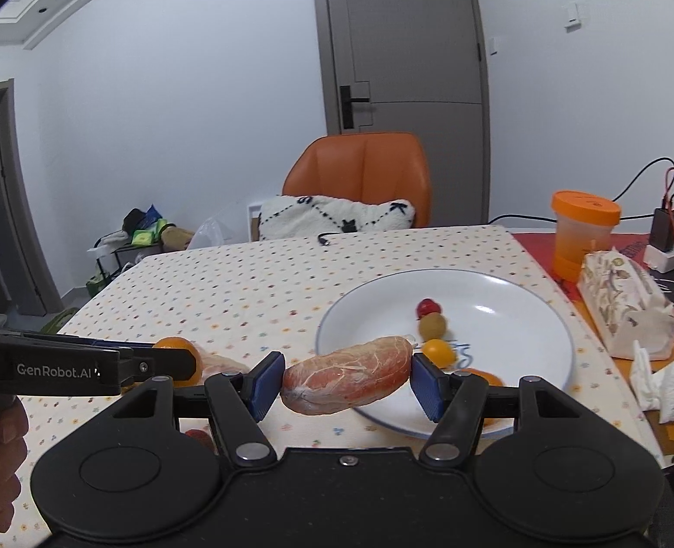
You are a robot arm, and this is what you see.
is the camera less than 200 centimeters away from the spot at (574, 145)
yes
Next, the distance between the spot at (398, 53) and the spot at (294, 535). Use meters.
1.809 meters
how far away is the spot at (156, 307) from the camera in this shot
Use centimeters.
Maybe 40.0 centimeters.
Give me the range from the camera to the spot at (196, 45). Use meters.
Roughly 1.371 meters from the viewpoint.
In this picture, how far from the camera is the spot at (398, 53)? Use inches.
I'd estimate 54.0 inches.
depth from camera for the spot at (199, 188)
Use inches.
Looks like 68.8 inches.
